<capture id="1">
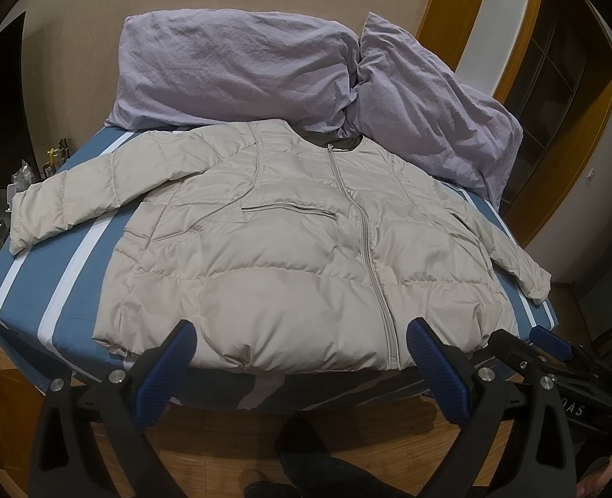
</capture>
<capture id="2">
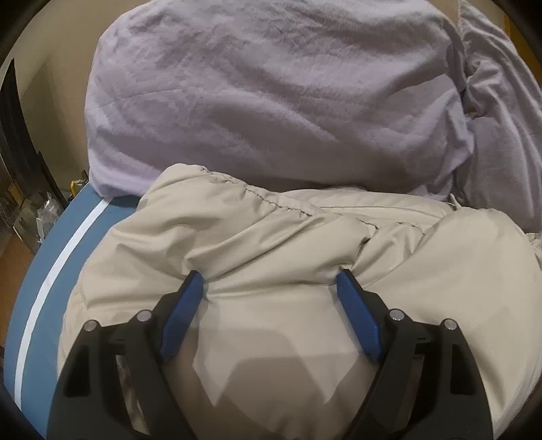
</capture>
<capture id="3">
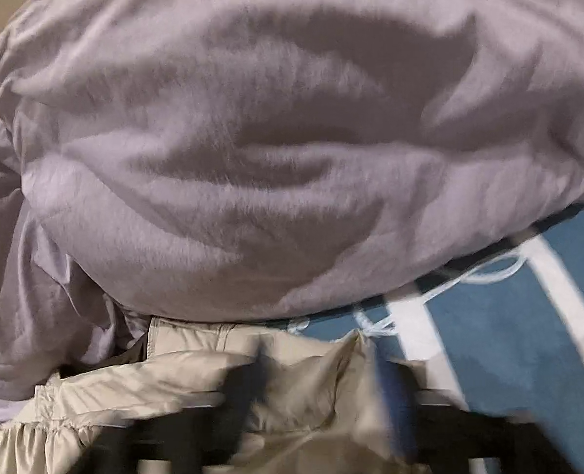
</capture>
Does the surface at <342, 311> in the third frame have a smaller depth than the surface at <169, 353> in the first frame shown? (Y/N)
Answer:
N
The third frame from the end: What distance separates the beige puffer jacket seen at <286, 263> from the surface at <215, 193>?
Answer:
15.4 centimeters
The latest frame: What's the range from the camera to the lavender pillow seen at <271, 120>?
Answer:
14.2 centimeters
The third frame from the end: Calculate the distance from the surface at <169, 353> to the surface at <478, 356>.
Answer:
36.2 centimeters
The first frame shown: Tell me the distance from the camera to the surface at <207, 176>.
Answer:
34.0 centimeters
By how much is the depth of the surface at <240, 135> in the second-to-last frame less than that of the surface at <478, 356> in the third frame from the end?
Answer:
7.9 centimeters
